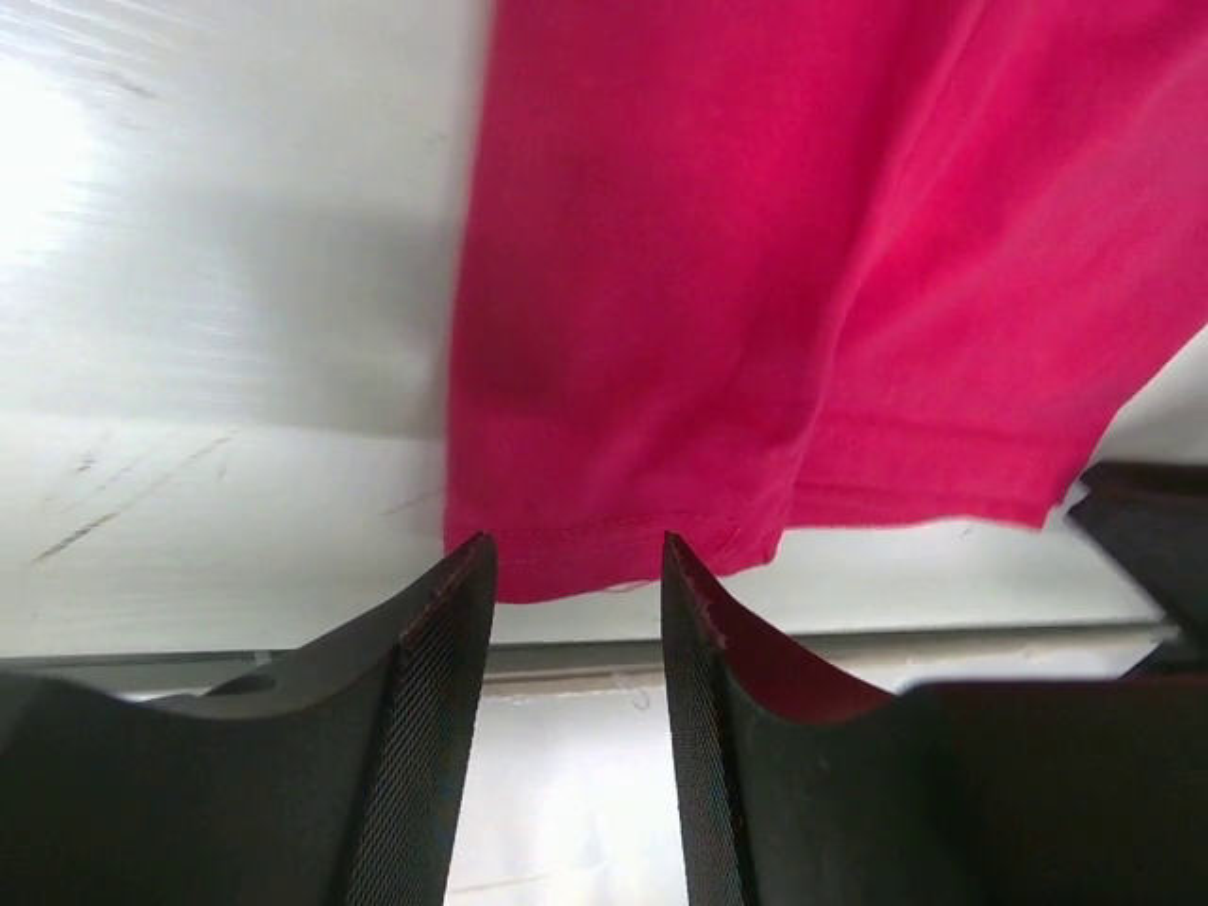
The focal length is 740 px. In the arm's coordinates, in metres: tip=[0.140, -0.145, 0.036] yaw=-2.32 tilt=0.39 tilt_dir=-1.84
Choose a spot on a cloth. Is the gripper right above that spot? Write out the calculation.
Cloth: at (816, 263)
Where the gripper would land: (541, 468)
Error right in the picture: about 0.061 m
Error up in the picture: about 0.040 m
Picture right, in the arm's axes = (cos(yaw), sin(yaw)) = (cos(-2.32), sin(-2.32)) = (-0.681, -0.732)
Picture up, in the arm's axes = (-sin(yaw), cos(yaw)) = (0.732, -0.681)
Move = error right * picture right + error up * picture up = 0.061 * (-0.681, -0.732) + 0.040 * (0.732, -0.681) = (-0.012, -0.072) m
Target = tip + move = (0.140, -0.145) + (-0.012, -0.072) = (0.128, -0.217) m
Distance to move = sqrt((-0.012)^2 + (-0.072)^2) = 0.073 m
Lined up (within 0.02 m)? 0.073 >= 0.02, so no
